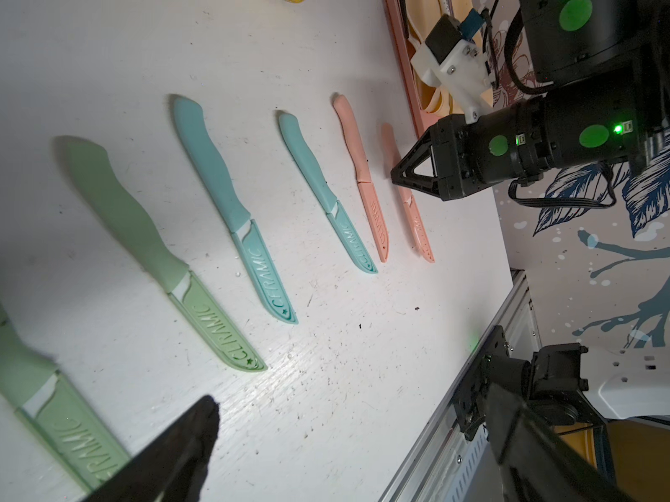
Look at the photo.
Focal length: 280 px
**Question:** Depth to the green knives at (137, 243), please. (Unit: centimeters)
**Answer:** 17.6 cm

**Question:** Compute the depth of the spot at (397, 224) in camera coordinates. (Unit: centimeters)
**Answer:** 34.4 cm

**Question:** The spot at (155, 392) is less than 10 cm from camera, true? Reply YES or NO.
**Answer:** NO

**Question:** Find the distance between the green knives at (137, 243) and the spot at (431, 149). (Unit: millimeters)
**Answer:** 242 mm

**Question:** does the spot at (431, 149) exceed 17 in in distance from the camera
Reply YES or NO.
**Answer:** NO

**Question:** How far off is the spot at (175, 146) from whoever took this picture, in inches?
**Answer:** 7.6 in

